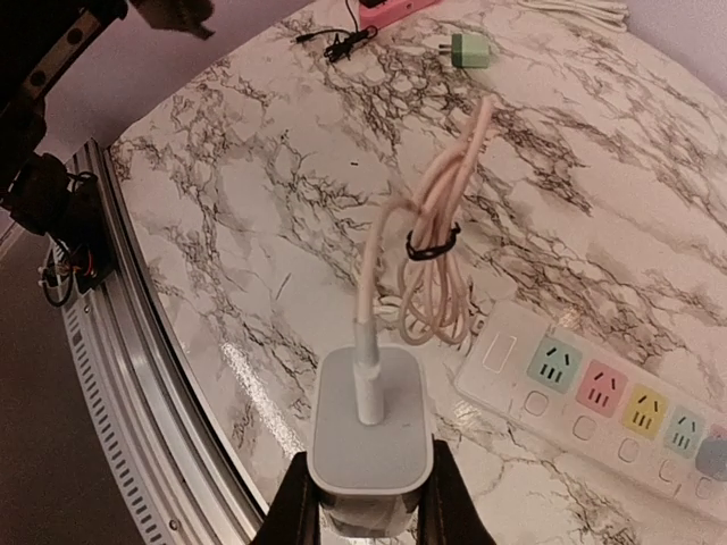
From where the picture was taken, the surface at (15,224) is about 53.6 centimeters away.
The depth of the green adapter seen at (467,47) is 39.6 centimeters.
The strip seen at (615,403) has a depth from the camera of 22.7 centimeters.
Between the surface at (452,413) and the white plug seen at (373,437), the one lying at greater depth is the surface at (452,413).
